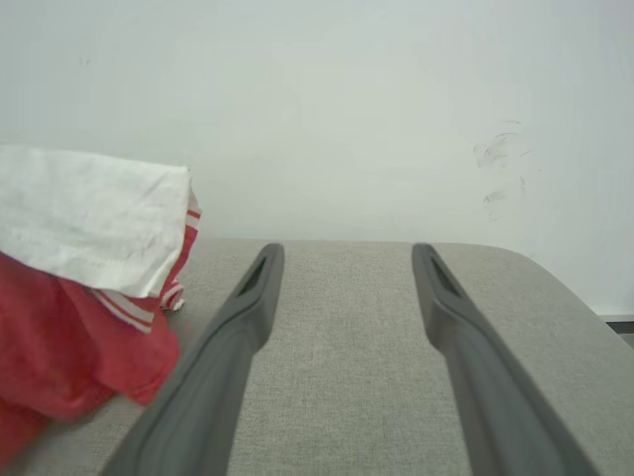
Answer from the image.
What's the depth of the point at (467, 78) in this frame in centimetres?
About 53.6 cm
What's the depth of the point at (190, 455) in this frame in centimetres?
About 5.7 cm
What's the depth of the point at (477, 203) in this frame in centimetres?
About 63.3 cm
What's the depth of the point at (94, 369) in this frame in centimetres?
About 22.8 cm
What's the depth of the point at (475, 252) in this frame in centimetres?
About 46.5 cm
